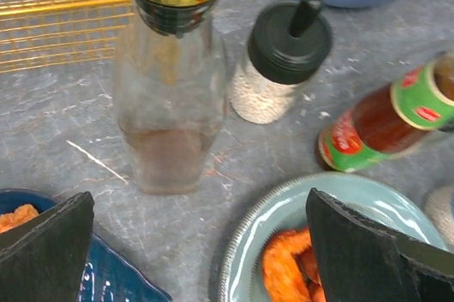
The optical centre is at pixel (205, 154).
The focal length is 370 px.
Operator: Compute the offset of the small bottle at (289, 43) from the fingertips (where they meet when closed) in the camera frame, x right, y down, z forward, in centimeters.
Robot: 6.4, -10.2, 12.2
